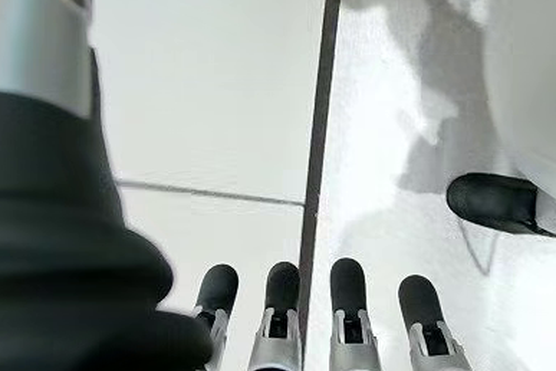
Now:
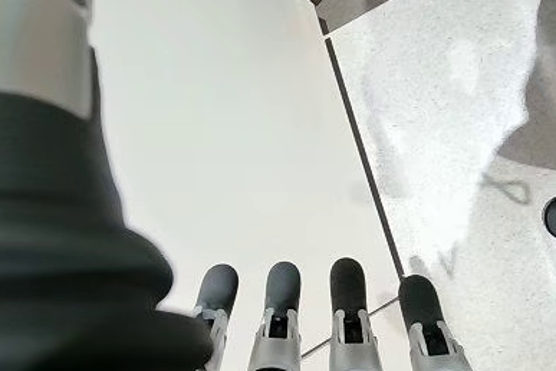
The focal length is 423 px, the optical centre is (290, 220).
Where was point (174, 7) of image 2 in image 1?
out of view
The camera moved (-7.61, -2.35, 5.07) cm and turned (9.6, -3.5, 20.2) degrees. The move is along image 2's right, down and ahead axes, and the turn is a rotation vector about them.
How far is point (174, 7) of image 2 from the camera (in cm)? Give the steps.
Match in image 1: out of view, so can't triangulate
Depth by eye ≈ 31.0 cm
